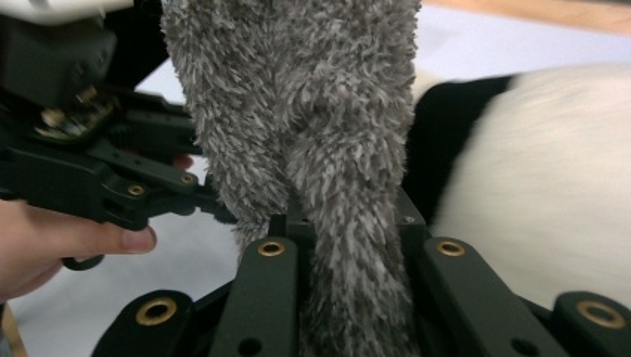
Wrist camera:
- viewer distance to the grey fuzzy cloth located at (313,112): 0.08 m.
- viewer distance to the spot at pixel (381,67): 0.08 m.
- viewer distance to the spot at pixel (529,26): 0.30 m.
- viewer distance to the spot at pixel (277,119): 0.09 m.
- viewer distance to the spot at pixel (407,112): 0.08 m.
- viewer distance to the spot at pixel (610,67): 0.25 m.
